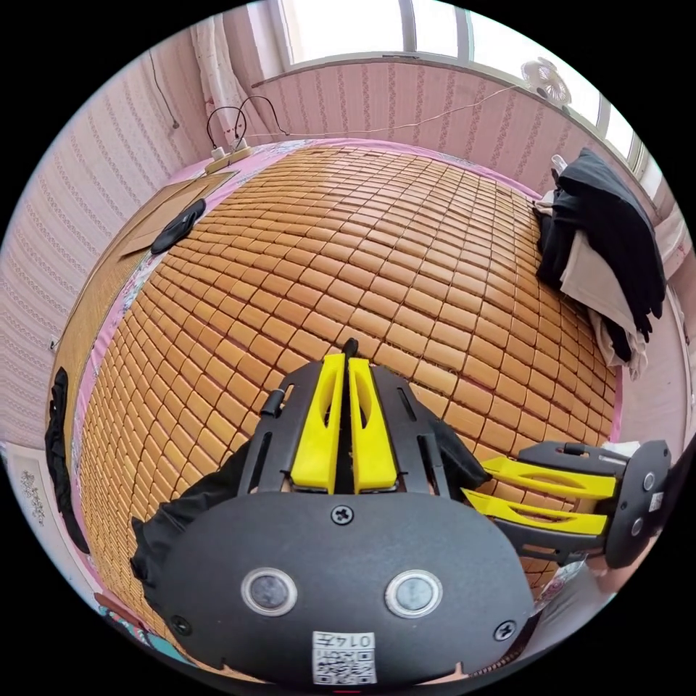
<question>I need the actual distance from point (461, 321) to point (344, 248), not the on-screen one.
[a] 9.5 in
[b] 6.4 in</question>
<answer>b</answer>
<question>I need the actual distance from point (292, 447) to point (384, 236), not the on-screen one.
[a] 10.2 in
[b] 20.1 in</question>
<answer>a</answer>
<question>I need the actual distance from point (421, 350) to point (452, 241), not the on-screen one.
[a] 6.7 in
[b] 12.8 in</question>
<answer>a</answer>
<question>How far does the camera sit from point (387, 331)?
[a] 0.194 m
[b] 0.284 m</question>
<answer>a</answer>
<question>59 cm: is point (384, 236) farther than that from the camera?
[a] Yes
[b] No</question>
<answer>b</answer>
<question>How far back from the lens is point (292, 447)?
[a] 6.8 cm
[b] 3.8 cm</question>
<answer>a</answer>
